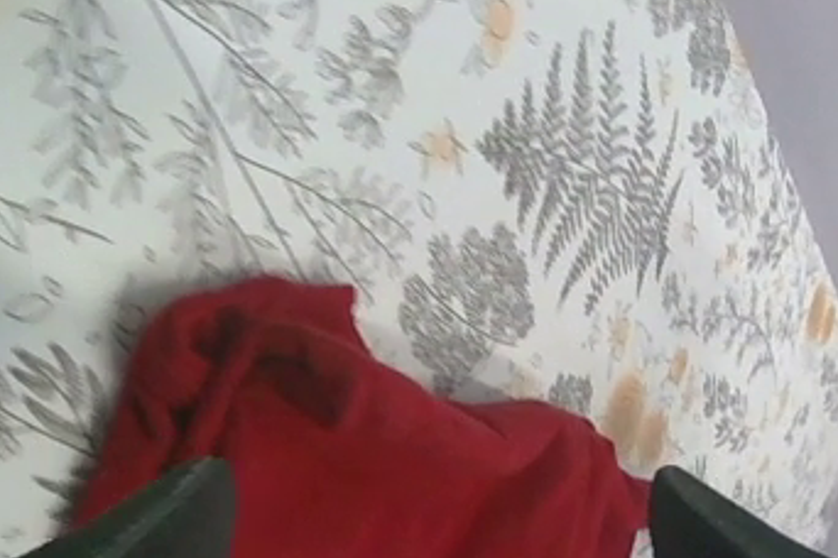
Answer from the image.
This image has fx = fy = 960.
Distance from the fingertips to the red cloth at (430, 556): 4.8 in.
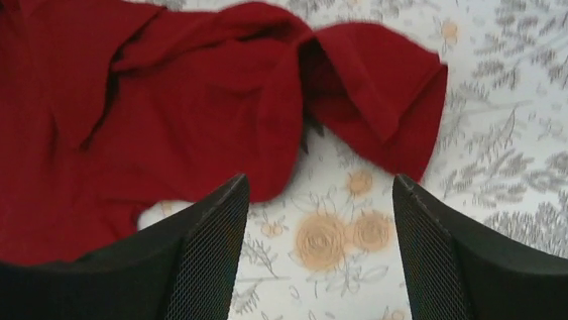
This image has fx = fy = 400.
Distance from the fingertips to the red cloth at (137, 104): 12.0 in.
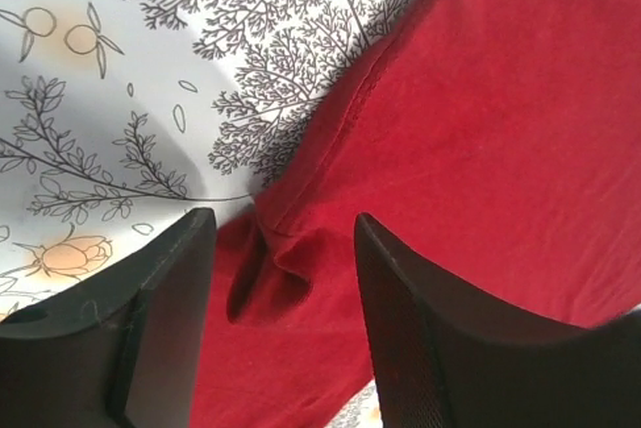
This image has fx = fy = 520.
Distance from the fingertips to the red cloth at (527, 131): 5.1 in.
